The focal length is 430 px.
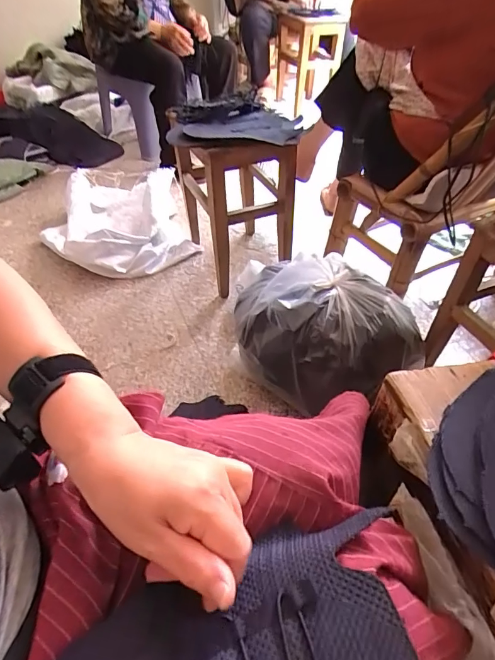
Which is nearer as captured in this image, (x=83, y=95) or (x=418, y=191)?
(x=418, y=191)

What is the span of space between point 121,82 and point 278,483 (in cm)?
156.1

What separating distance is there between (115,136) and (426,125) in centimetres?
134.1

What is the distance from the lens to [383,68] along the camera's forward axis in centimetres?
110.5

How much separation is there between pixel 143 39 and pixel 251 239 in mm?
681

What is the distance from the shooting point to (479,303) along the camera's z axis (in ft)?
3.980

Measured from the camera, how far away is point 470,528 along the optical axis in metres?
0.306

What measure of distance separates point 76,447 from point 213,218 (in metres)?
0.853

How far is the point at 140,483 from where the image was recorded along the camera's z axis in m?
0.265

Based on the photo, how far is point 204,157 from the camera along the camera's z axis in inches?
35.55

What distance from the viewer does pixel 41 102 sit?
72.96 inches

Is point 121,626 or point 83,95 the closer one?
point 121,626

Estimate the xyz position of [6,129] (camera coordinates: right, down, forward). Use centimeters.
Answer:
(-101.9, -84.8, 181.4)

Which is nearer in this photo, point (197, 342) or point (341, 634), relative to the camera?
point (341, 634)

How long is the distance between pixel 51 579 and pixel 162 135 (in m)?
1.475

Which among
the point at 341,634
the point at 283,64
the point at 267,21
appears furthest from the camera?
the point at 283,64

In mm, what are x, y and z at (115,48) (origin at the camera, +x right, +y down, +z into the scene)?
(-405, -865, 1317)

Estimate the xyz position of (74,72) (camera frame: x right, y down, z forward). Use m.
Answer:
(-0.738, -1.098, 1.830)

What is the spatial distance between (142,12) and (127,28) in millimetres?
75

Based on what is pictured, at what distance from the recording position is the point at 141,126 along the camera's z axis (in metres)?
1.576

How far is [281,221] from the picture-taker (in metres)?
1.085

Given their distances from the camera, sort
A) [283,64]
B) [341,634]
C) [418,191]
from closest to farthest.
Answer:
[341,634], [418,191], [283,64]

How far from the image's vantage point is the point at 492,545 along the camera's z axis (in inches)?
11.59
